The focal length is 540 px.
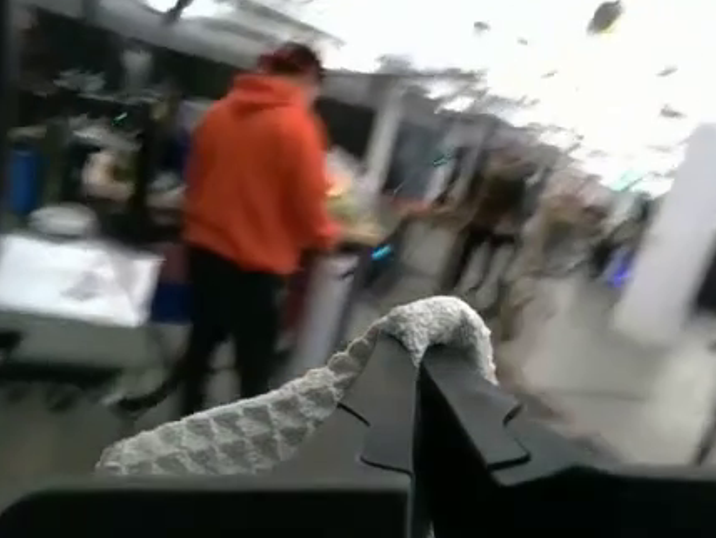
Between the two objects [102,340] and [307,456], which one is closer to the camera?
[307,456]

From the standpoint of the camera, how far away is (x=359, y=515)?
0.034 m

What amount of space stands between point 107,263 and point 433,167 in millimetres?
3694

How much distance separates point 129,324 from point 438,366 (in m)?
0.915

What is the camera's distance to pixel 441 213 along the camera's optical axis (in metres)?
4.575

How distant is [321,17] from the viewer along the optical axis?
14.491 feet

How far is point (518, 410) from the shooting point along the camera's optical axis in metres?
0.074

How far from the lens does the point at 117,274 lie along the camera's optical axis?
42.62 inches

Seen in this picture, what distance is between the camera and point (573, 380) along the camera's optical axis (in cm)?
402.9

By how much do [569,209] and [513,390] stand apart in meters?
1.688

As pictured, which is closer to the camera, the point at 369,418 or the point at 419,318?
the point at 369,418

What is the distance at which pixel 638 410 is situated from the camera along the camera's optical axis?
3861mm

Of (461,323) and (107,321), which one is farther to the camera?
(107,321)

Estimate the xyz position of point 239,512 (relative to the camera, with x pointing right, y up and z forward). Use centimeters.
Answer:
(-0.7, -1.5, 3.4)

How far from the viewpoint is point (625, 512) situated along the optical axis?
3.9 centimetres

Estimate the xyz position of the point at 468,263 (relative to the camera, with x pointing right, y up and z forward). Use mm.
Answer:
(974, 50, 4767)
